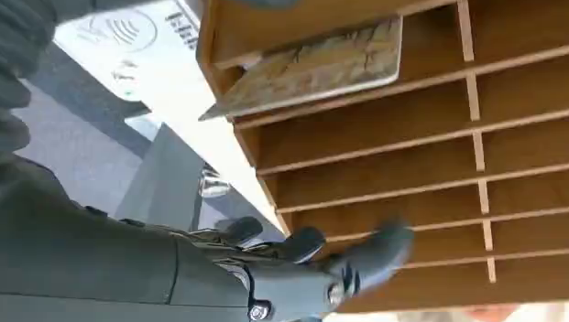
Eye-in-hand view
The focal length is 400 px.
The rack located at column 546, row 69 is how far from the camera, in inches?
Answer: 6.0 in
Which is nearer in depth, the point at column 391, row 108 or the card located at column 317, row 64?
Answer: The card located at column 317, row 64
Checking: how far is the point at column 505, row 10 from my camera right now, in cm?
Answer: 14.3 cm
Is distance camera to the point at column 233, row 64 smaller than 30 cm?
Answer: Yes
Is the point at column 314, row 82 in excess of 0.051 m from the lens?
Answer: Yes
